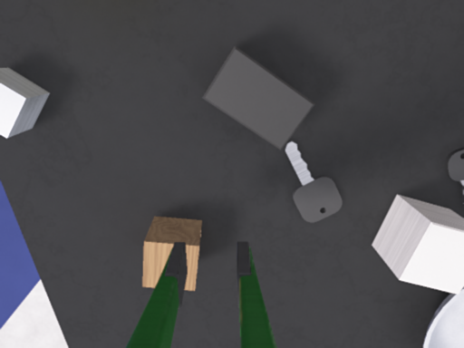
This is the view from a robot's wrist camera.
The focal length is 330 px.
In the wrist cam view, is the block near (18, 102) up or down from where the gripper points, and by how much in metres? 0.068 m up
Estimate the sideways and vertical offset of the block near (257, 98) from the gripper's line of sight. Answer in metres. 0.022 m to the right, 0.071 m up
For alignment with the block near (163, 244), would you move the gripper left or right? Left
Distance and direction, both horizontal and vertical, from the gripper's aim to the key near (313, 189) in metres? 0.059 m to the right, 0.012 m up
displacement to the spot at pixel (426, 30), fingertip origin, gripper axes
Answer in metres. 0.113 m to the right, 0.102 m up, 0.059 m forward
